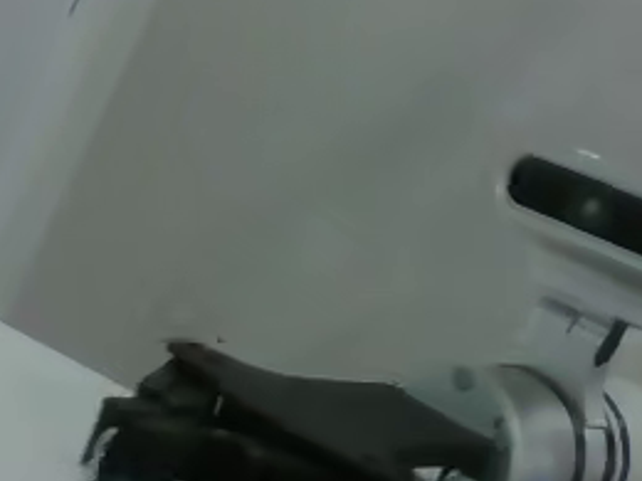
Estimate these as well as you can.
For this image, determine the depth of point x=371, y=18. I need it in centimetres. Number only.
167.9
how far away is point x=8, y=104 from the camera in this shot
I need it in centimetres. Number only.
129.7
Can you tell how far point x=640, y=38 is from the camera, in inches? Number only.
65.9
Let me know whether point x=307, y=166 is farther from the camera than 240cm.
no
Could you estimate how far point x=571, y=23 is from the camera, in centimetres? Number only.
167.2
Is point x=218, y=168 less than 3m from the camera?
yes
